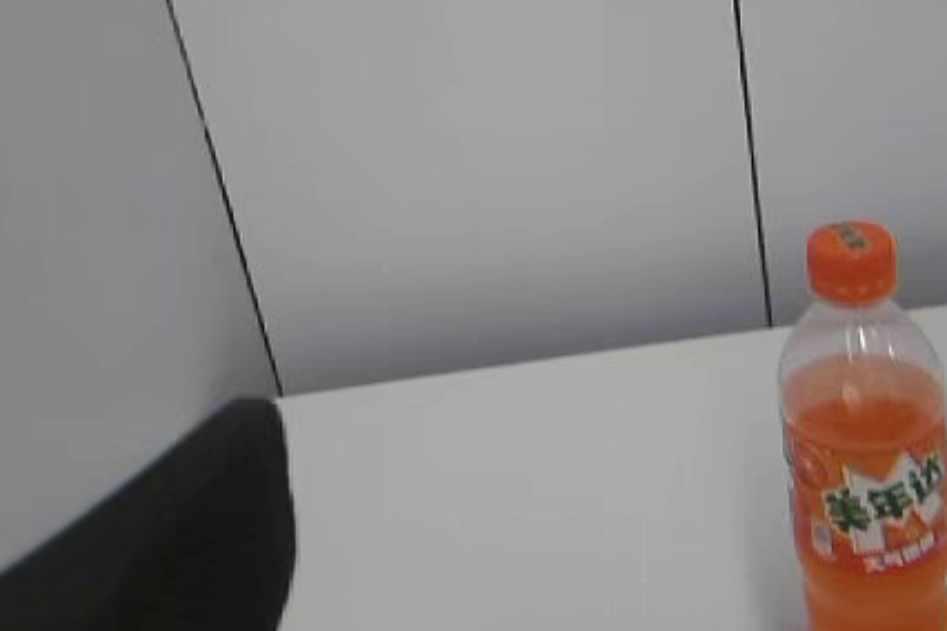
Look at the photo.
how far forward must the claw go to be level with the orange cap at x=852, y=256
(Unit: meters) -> about 0.237 meters
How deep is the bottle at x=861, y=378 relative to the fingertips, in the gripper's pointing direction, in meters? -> about 0.228 meters
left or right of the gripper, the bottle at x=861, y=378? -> right
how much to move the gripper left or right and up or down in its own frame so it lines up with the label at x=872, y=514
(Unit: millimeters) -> right by 91 millimeters / down by 181 millimeters
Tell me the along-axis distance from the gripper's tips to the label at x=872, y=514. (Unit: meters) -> about 0.217 meters
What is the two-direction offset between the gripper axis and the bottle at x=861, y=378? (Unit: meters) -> right by 0.085 meters / down by 0.133 meters
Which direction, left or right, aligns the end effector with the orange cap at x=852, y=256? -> right
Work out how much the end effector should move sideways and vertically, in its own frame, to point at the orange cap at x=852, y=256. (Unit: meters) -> right by 0.081 meters / down by 0.090 meters
